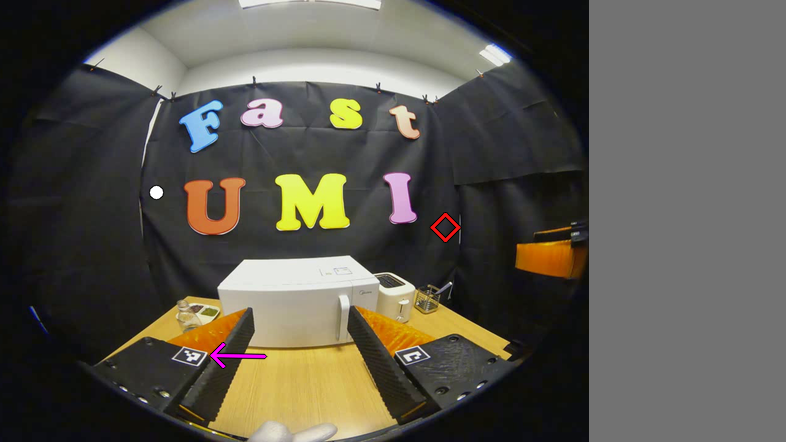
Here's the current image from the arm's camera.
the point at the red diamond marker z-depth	31.7 inches
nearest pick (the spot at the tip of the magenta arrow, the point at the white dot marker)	The spot at the tip of the magenta arrow
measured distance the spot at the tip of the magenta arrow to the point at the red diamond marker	43.7 inches
